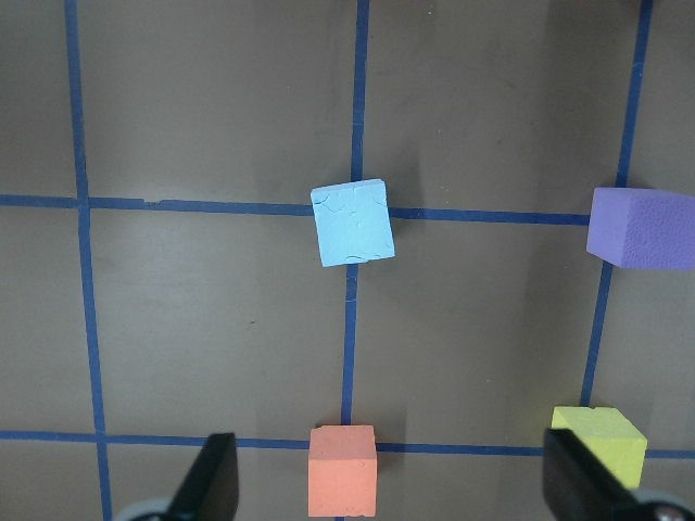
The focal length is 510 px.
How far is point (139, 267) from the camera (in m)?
0.470
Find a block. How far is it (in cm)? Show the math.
Pixel: (351, 211)
Endpoints: (346, 184), (358, 261)
Size in pixels = √((358 − 346)² + (261 − 184)²) = 78 px
Physical size ≈ 6.2 cm
Distance from the camera = focal length × physical size / size in pixels = 510 × 6.2 / 78 = 40.5 cm
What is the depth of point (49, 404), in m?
0.502
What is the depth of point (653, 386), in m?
0.501
